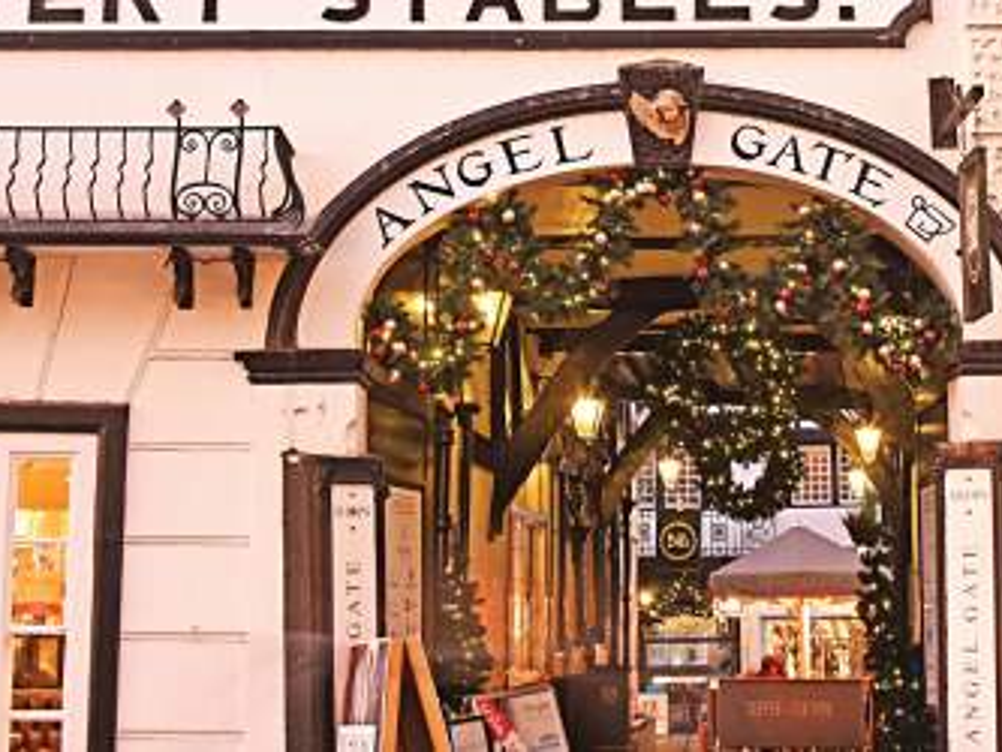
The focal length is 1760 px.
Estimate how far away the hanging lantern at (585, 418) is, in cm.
1263.3
